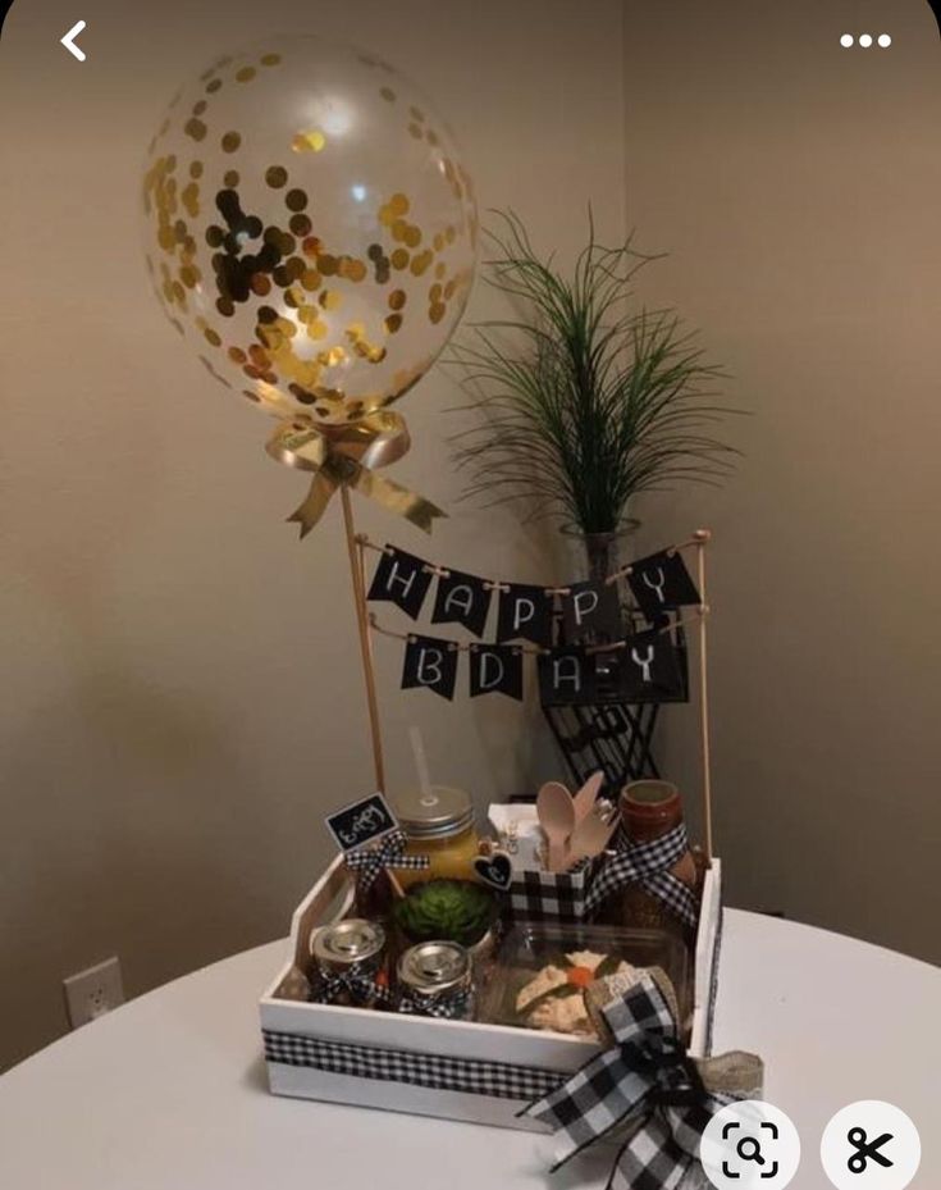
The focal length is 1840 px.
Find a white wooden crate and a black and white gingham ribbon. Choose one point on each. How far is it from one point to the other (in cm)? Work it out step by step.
White wooden crate: pixel (441, 1033), depth ≈ 147.1 cm
Black and white gingham ribbon: pixel (411, 1066), depth ≈ 148.5 cm
Offset in the image plane ≈ 3.9 cm
Depth offset = 148.5 - 147.1 = 1.4 cm
Total distance = √(offset in the image plane² + depth offset²) = √(3.9² + 1.4²) = 4.1 cm
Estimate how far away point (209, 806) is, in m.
2.193
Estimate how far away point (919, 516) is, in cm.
217.2
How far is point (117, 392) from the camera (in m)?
1.975
